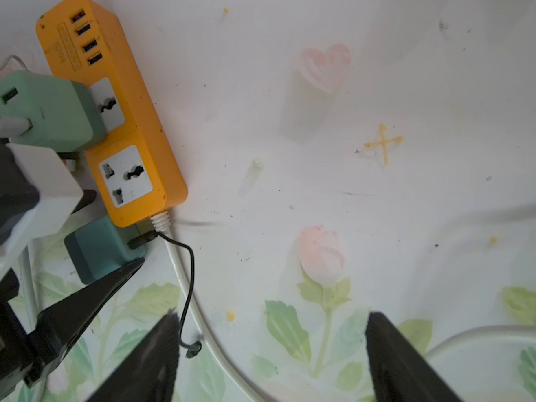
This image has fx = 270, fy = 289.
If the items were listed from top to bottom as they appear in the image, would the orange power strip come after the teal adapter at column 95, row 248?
No
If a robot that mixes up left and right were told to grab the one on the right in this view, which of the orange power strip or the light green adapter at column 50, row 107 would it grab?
The light green adapter
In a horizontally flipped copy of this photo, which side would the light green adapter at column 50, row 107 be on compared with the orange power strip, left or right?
Right
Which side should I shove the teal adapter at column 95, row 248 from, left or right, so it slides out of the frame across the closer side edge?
Right
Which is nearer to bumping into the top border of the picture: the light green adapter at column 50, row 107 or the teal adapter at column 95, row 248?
The light green adapter
